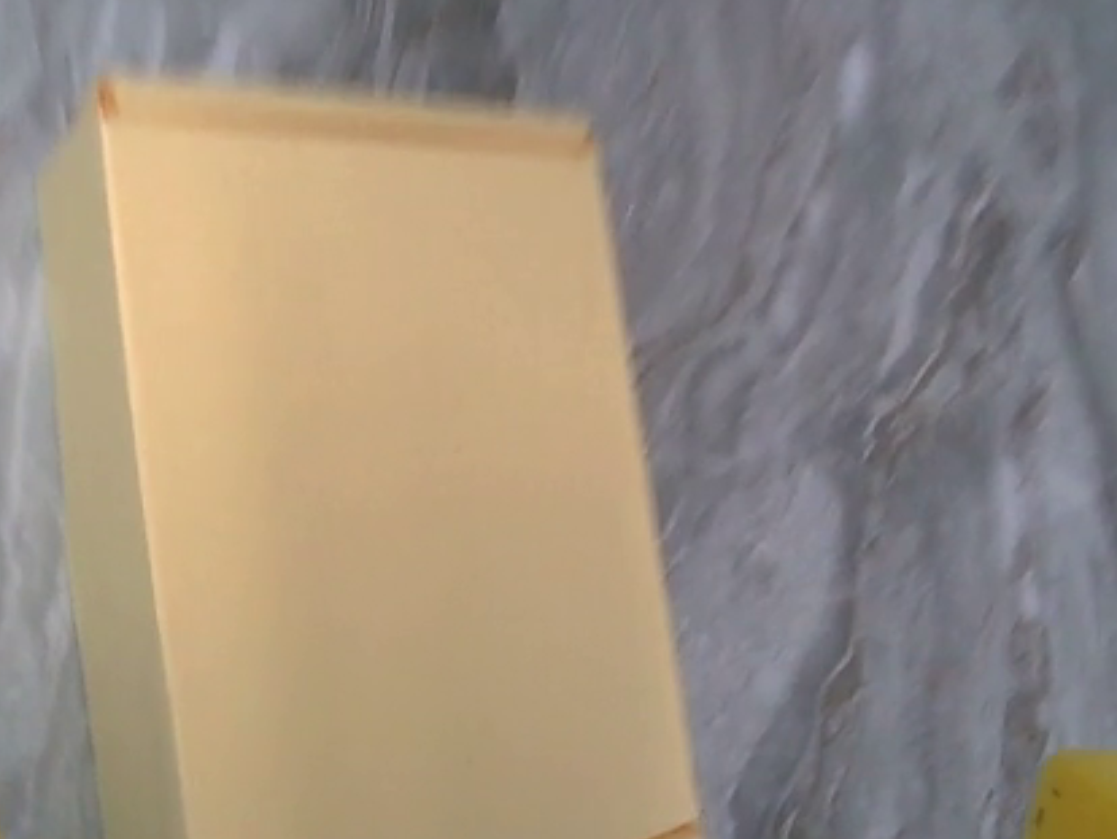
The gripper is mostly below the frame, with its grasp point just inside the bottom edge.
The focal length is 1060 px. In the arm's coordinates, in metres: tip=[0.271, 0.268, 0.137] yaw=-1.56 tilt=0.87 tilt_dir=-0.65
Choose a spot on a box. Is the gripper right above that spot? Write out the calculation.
Box: pixel (368, 586)
Going straight down, the gripper lands at: (203, 744)
Gap right in the image: about 0.027 m
Gap up in the image: about 0.024 m
Image right, in the arm's axes = (cos(yaw), sin(yaw)) = (cos(-1.56), sin(-1.56)) = (0.011, -1.000)
Image up, in the arm's axes = (-sin(yaw), cos(yaw)) = (1.000, 0.011)
Move = gap right * image right + gap up * image up = 0.027 * (0.011, -1.000) + 0.024 * (1.000, 0.011) = (0.024, -0.027) m
Target = tip + move = (0.271, 0.268) + (0.024, -0.027) = (0.295, 0.241) m
Distance to move = sqrt(0.024^2 + (-0.027)^2) = 0.036 m
Lined up (within 0.02 m)? 0.036 >= 0.02, so no
